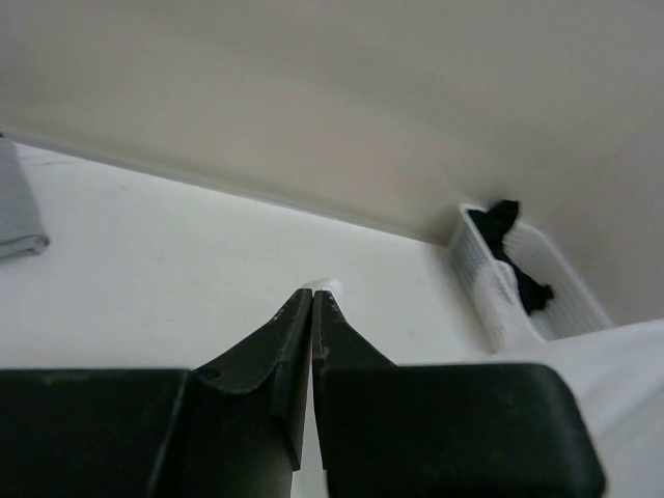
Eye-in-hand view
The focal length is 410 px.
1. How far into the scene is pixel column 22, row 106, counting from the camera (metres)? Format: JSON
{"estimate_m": 0.568}
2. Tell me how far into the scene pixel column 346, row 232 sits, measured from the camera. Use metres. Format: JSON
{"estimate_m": 0.756}
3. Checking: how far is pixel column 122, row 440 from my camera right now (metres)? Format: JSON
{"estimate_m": 0.030}
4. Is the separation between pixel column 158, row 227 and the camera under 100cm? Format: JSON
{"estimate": true}
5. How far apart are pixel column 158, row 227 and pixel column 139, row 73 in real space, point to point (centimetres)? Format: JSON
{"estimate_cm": 21.6}
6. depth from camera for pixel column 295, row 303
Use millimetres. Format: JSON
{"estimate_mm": 129}
